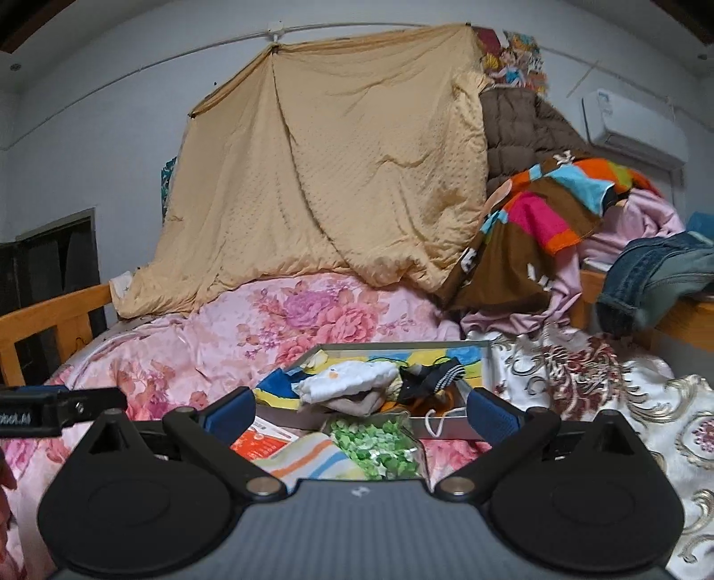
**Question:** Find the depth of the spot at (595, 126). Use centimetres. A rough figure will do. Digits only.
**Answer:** 109

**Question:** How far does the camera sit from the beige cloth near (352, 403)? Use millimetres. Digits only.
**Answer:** 364

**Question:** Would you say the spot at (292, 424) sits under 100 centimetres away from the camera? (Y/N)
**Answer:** Y

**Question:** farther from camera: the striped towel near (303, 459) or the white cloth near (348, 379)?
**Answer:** white cloth

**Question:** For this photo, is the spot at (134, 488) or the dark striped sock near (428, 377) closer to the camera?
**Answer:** spot at (134, 488)

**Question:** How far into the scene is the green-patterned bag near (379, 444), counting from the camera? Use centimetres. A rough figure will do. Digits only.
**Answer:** 33

